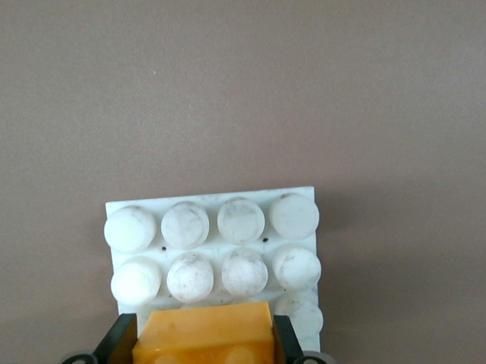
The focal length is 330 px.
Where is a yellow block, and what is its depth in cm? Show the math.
Location: (199, 357)
Opposite edges: (133, 354), (273, 354)
Size in the image = 273 - 133 = 140 px
Real size: about 5.9 cm
Distance = focal length * real size / size in the image = 330 * 5.9 / 140 = 13.9 cm
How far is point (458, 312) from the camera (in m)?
0.23
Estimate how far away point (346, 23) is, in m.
0.20
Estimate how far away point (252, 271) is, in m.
0.19
